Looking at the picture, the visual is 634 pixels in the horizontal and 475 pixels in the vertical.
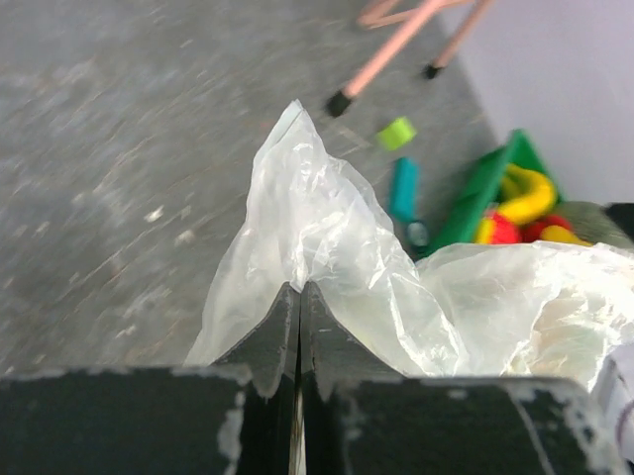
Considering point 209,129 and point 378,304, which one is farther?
point 209,129

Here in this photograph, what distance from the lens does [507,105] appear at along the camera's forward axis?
70.0cm

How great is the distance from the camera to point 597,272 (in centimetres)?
19.4

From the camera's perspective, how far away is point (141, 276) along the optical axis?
259mm

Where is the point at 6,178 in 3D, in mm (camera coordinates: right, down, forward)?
(-170, -32, 228)

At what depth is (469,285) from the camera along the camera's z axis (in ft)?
0.63

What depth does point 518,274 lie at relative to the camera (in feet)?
0.62

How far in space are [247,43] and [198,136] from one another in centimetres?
12.3

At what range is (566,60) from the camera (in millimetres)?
635

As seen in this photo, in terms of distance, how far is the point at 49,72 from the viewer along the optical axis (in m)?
0.26

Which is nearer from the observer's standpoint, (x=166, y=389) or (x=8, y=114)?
(x=166, y=389)

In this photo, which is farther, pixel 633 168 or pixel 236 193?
pixel 633 168

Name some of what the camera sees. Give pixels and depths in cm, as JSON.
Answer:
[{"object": "bag", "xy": [347, 233], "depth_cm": 15.7}]

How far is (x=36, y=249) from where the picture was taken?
0.23 meters

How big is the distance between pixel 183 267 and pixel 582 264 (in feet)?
0.73

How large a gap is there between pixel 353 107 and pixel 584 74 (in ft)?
1.29

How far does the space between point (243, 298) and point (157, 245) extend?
147 millimetres

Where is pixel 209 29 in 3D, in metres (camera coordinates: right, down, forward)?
(-0.092, -0.177, 0.362)
